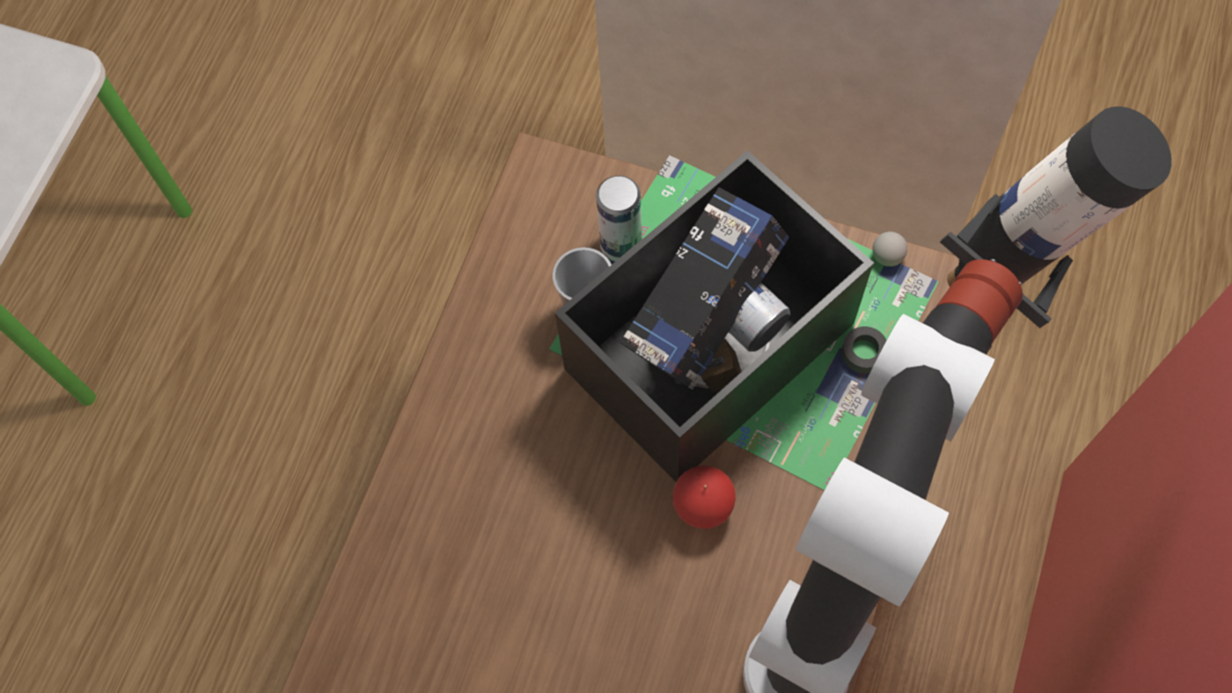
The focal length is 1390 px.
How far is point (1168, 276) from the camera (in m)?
2.416
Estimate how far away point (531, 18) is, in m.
2.661
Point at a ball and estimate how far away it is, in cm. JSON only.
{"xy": [890, 249], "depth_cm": 170.8}
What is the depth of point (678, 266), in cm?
152.2
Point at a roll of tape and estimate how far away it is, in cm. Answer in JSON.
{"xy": [859, 336], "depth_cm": 169.0}
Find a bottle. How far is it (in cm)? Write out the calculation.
Position in the image: (1073, 193)
Endpoints: (1041, 161), (1098, 229)
Size in pixels = sqrt((1098 - 1041)**2 + (229 - 161)**2) = 89 px
Physical size ~ 8.6 cm
Distance = focal length * physical size / size in pixels = 1390 * 8.6 / 89 = 134.3 cm
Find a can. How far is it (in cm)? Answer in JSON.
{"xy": [619, 215], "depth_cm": 163.8}
